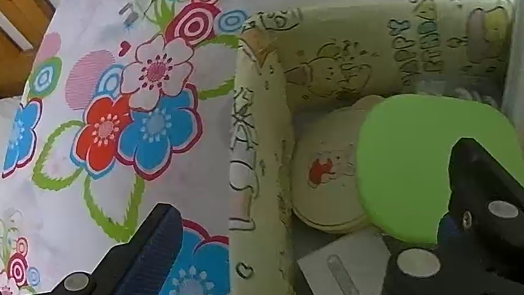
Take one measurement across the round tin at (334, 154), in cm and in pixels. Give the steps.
Actual span: about 7.3 cm
Edges: (325, 232), (340, 108)
Span in pixels = sqrt((340 - 325)^2 + (232 - 108)^2) = 125 px
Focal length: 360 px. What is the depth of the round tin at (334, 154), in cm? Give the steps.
Distance = focal length * actual span / span in pixels = 360 * 7.3 / 125 = 21.0 cm
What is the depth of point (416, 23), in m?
0.170
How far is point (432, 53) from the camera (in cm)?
19.0
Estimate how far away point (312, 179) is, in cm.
20.2
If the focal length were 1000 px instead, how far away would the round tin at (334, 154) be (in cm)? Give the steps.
Distance = focal length * actual span / span in pixels = 1000 * 7.3 / 125 = 58.4 cm
